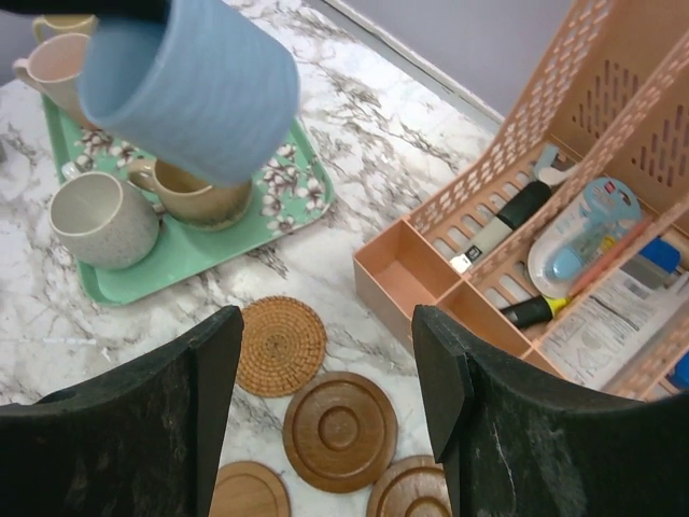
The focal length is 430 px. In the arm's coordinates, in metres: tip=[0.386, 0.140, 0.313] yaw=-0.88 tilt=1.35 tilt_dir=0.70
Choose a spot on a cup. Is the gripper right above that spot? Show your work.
Cup: pixel (118, 237)
Going straight down, the gripper lands at: (348, 415)
Gap right in the picture ≈ -0.230 m
Gap up in the picture ≈ 0.168 m
Picture right, in the arm's axes = (cos(yaw), sin(yaw)) = (cos(-0.88), sin(-0.88)) = (0.637, -0.771)
Picture up, in the arm's axes = (-sin(yaw), cos(yaw)) = (0.771, 0.637)
Move = gap right × picture right + gap up × picture up = -0.230 × (0.637, -0.771) + 0.168 × (0.771, 0.637) = (-0.017, 0.284) m
Target = tip + move = (0.386, 0.140) + (-0.017, 0.284) = (0.369, 0.424) m
Length of the move = √((-0.017)² + 0.284²) = 0.285 m
Lined up (within 0.02 m)? 0.285 ≥ 0.02, so no
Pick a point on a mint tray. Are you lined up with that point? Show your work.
Mint tray: pixel (293, 193)
Going straight down, the gripper lands at: (348, 415)
Gap right in the picture ≈ -0.064 m
Gap up in the picture ≈ 0.260 m
Picture right, in the arm's axes = (cos(yaw), sin(yaw)) = (cos(-0.88), sin(-0.88)) = (0.637, -0.771)
Picture up, in the arm's axes = (-sin(yaw), cos(yaw)) = (0.771, 0.637)
Move = gap right × picture right + gap up × picture up = -0.064 × (0.637, -0.771) + 0.260 × (0.771, 0.637) = (0.160, 0.215) m
Target = tip + move = (0.386, 0.140) + (0.160, 0.215) = (0.546, 0.355) m
Length of the move = √(0.160² + 0.215²) = 0.268 m
Lined up (within 0.02 m)? 0.268 ≥ 0.02, so no
